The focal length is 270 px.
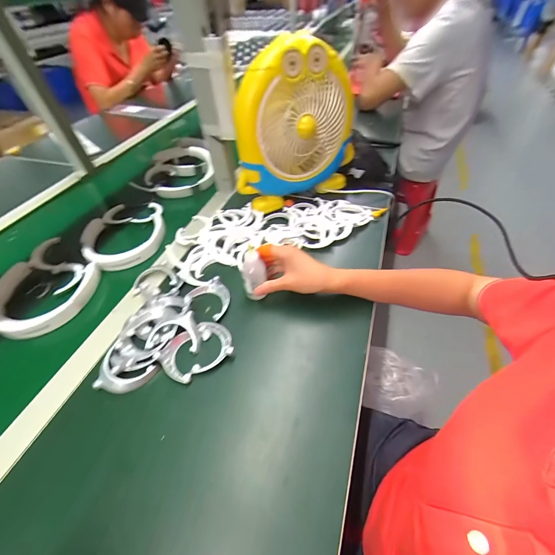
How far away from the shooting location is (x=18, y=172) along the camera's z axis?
129.6cm

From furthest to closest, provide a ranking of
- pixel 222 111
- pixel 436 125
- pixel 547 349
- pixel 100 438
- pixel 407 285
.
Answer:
1. pixel 436 125
2. pixel 222 111
3. pixel 407 285
4. pixel 100 438
5. pixel 547 349

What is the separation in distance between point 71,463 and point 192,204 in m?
0.549

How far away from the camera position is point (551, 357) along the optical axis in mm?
208

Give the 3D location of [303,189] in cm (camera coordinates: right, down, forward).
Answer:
(5.7, -19.4, 59.8)

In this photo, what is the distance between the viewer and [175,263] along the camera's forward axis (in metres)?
0.469

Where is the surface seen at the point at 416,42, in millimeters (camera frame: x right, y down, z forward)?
(432, -728, 841)

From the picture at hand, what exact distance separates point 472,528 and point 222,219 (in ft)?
1.773

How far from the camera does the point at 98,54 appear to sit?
1165 millimetres

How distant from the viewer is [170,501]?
321mm

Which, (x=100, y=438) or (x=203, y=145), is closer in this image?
(x=100, y=438)

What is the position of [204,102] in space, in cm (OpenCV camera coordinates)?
(-13.7, -32.8, 50.9)

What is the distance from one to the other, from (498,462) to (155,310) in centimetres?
41.3

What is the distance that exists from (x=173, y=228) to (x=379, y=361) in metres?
0.794

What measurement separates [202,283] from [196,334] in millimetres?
98

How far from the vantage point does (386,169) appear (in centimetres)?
64.1

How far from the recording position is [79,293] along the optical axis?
43.1cm

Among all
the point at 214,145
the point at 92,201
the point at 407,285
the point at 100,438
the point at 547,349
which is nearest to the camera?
the point at 547,349

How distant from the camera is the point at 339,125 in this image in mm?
545

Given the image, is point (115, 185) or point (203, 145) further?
point (115, 185)

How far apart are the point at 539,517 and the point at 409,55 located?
114.9 centimetres

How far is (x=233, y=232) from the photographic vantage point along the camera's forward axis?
0.515 m
